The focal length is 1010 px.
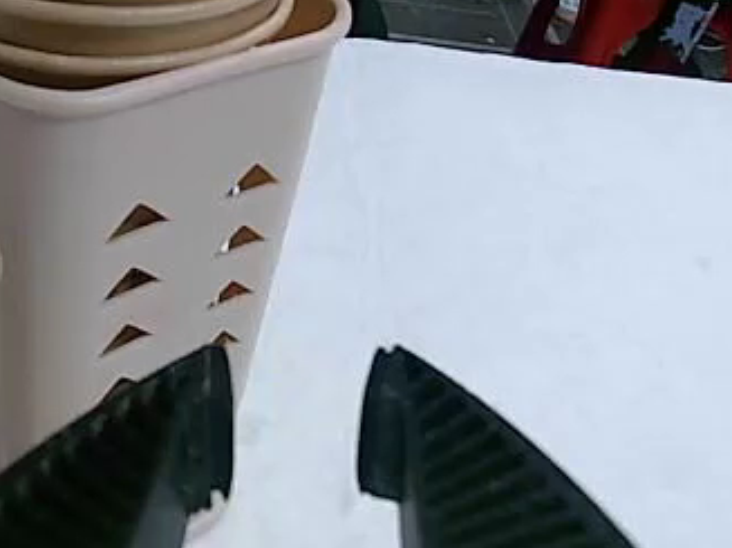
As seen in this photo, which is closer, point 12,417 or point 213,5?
point 213,5

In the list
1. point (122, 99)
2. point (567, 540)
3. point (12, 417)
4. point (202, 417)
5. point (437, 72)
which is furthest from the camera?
point (437, 72)

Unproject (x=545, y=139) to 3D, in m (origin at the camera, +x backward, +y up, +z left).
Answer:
(-0.452, 0.059, -0.078)

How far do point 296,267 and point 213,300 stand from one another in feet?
0.49

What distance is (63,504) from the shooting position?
10.2 cm

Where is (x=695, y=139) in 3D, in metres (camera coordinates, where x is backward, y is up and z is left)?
(-0.475, 0.061, -0.148)

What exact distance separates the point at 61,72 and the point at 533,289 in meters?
0.25

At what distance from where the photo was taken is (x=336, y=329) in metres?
0.35

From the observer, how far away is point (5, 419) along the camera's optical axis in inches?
8.67

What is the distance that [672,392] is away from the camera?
1.181 feet

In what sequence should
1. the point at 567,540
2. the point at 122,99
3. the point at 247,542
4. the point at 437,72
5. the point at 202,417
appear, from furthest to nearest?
the point at 437,72 > the point at 247,542 > the point at 122,99 > the point at 202,417 > the point at 567,540

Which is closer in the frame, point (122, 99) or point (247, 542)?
point (122, 99)

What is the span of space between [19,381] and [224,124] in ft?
0.24

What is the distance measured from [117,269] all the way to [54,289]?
12 millimetres

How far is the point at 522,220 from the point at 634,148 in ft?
0.28

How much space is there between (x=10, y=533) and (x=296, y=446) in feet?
0.71

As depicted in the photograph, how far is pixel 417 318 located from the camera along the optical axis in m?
0.36

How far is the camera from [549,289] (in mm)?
384

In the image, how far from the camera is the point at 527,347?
0.36 meters

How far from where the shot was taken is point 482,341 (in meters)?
0.36

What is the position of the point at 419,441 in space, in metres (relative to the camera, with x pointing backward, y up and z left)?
(-0.118, -0.019, -0.006)

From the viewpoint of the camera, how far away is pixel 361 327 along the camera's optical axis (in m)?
0.35

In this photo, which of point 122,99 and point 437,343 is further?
point 437,343
